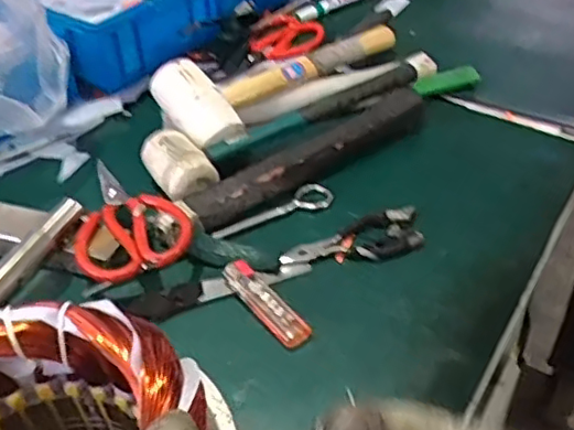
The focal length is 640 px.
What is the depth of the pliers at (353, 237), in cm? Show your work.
Opposite edges: (279, 263), (416, 219)
True size parallel to the image plane ≈ 12.1 cm
Apparent size = sqrt((416 - 279)^2 + (263 - 219)^2) = 144 px
Depth = focal length * true size / apparent size = 640 * 12.1 / 144 = 53.8 cm
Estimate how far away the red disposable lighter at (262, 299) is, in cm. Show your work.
Opposite edges: (228, 264), (304, 344)
True size parallel to the image plane ≈ 8.4 cm
Apparent size = sqrt((304 - 228)^2 + (344 - 264)^2) = 110 px
Depth = focal length * true size / apparent size = 640 * 8.4 / 110 = 48.9 cm
